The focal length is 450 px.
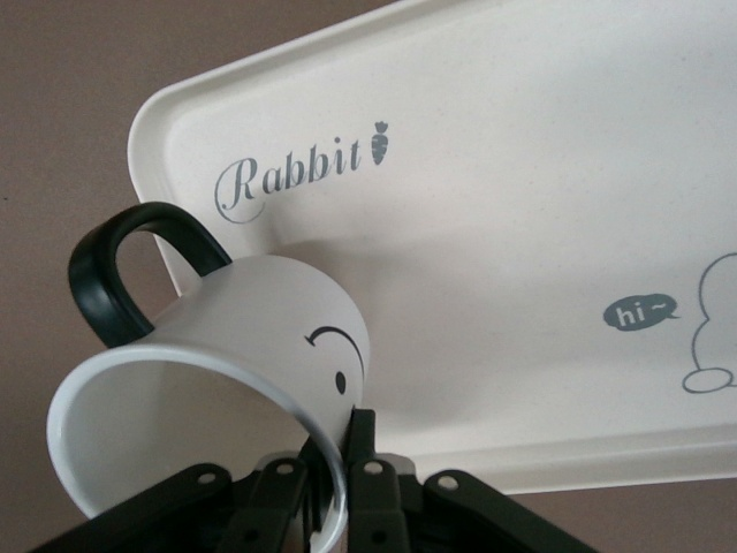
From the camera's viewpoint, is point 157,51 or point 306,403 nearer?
point 306,403

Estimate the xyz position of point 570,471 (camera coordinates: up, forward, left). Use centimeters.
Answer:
(-9.1, 21.3, -9.5)

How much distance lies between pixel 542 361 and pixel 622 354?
0.108 ft

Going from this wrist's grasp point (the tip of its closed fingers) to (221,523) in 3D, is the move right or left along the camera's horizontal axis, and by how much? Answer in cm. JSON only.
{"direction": "left", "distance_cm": 2.6}

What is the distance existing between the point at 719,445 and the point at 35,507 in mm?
415

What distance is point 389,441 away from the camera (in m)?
0.230

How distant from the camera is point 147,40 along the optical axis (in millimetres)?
189

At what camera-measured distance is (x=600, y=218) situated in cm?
17.6

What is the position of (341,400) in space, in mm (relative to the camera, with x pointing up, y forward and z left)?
(-36, 137, 9)

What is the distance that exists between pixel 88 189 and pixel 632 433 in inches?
11.24

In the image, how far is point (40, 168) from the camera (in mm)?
220

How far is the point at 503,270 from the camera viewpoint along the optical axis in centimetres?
19.0

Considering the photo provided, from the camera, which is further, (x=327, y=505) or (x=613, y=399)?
(x=613, y=399)

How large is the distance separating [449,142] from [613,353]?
11.5 cm

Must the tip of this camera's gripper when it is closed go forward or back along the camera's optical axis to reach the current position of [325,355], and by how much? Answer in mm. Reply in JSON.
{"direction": "back", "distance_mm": 27}

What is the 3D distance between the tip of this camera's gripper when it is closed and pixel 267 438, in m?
0.038

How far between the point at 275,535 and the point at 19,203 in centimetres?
23.6

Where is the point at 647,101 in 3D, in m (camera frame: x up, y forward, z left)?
(0.065, 0.160, -0.100)

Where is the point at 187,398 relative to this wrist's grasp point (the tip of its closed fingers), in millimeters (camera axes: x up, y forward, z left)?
(16, 12, 63)

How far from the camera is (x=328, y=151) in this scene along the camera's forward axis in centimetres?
18.7

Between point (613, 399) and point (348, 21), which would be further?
point (613, 399)

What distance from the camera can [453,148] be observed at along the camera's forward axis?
0.583 ft

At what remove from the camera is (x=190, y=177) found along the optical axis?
20.2 centimetres

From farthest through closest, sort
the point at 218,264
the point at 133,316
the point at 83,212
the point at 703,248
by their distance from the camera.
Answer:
1. the point at 83,212
2. the point at 703,248
3. the point at 218,264
4. the point at 133,316

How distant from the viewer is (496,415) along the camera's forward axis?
214 millimetres

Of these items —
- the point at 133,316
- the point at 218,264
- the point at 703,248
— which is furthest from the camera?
the point at 703,248

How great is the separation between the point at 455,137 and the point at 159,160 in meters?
0.131
